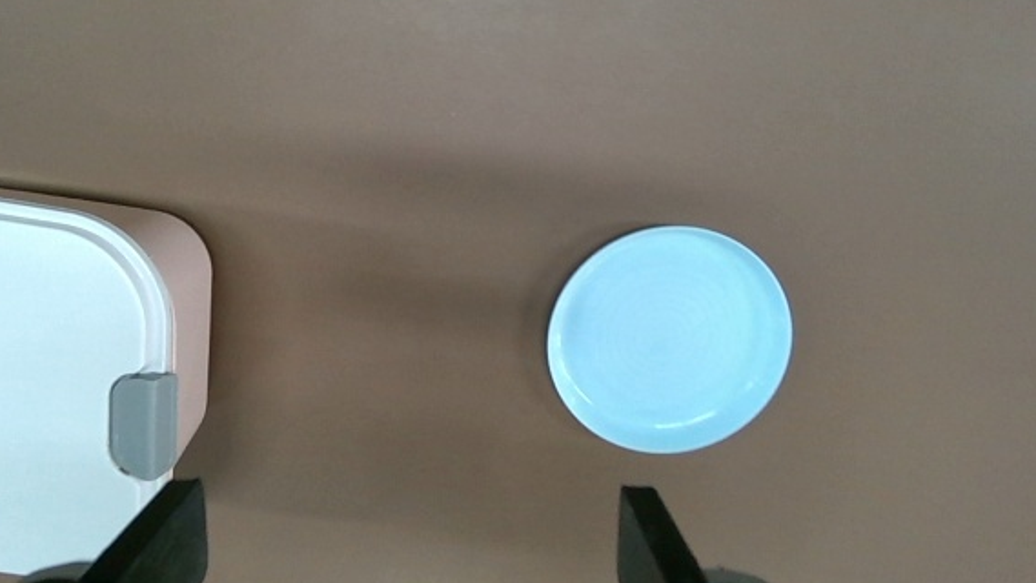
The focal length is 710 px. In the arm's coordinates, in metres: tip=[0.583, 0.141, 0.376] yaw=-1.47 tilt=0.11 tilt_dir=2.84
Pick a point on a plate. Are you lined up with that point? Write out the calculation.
Plate: pixel (670, 337)
Spot straight below the gripper: (467, 215)
Offset right in the picture ≈ 0.157 m
Offset up in the picture ≈ -0.096 m
Picture right, in the arm's axes = (cos(yaw), sin(yaw)) = (cos(-1.47), sin(-1.47)) = (0.101, -0.995)
Picture up, in the arm's axes = (-sin(yaw), cos(yaw)) = (0.995, 0.101)
Move = offset right × picture right + offset up × picture up = 0.157 × (0.101, -0.995) + (-0.096) × (0.995, 0.101) = (-0.080, -0.166) m
Goal = tip + move = (0.583, 0.141) + (-0.080, -0.166) = (0.503, -0.025) m
Length of the move = √((-0.080)² + (-0.166)²) = 0.184 m
Lined up (within 0.02 m)? 0.184 ≥ 0.02, so no
